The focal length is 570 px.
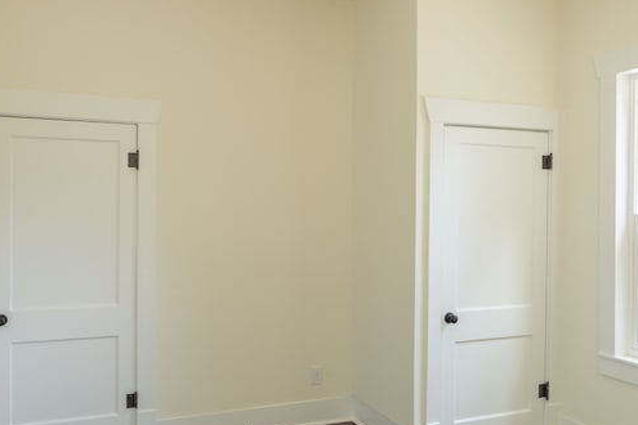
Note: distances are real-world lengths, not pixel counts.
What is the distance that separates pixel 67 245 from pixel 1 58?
1080 mm

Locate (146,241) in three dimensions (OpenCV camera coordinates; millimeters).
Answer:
(-1026, 172, 3352)

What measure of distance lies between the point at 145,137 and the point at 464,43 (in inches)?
76.4

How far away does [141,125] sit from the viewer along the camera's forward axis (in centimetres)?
334

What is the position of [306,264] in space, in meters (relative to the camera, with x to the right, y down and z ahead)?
(-0.09, 0.35, 3.78)

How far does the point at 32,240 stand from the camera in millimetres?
3132

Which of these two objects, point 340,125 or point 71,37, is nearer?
point 71,37

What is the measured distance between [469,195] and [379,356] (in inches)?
44.5

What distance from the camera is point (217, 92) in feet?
11.6

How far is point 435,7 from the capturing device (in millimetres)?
3265

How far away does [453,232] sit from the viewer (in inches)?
131

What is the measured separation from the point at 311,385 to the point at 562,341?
63.5 inches

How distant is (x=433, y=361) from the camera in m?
3.23

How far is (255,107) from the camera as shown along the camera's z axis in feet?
12.0

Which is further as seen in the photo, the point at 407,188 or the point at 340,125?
the point at 340,125

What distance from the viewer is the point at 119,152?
3.31 metres

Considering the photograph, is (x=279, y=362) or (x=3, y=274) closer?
(x=3, y=274)

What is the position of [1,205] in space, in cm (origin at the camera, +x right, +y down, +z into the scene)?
(-174, -4, 307)

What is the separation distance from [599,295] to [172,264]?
98.9 inches

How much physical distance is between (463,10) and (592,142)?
1078 mm

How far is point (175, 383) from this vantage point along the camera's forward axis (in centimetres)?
343
